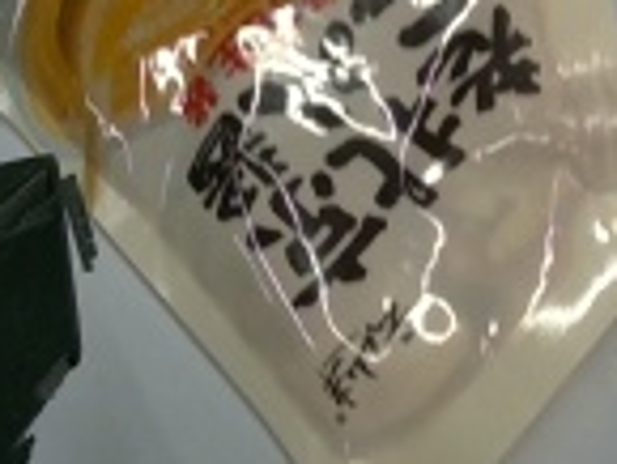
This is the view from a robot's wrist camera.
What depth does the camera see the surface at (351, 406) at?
roughly 14cm

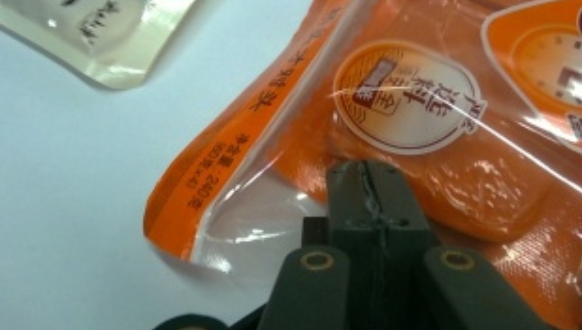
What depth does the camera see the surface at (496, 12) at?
roughly 11cm

